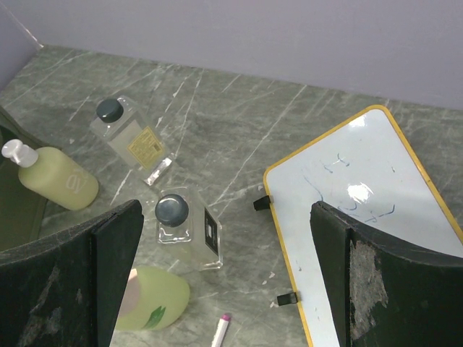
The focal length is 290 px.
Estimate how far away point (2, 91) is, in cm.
75.8
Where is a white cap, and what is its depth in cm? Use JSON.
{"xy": [22, 155], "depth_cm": 41.5}
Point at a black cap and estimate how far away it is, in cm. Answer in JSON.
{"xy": [110, 110], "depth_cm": 39.8}
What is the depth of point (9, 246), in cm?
48.9
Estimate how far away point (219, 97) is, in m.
0.616
